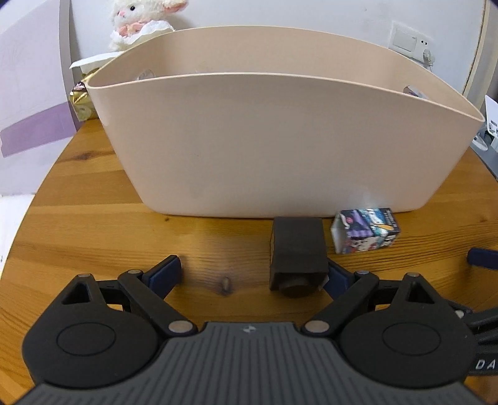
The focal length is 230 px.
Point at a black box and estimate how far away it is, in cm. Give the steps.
Pixel: (298, 249)
Edges: (270, 256), (326, 257)
Size in the image = sqrt((326 - 270)^2 + (257 - 256)^2) = 56 px
True size ≈ 3.4 cm
Depth = focal length * true size / size in the image = 230 * 3.4 / 56 = 14.0 cm
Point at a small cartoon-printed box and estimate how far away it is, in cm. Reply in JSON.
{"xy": [357, 230], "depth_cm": 15.6}
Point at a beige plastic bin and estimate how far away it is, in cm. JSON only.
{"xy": [249, 121], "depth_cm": 10.6}
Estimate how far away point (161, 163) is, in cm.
13.1
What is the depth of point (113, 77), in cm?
13.6
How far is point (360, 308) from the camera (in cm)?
7.4
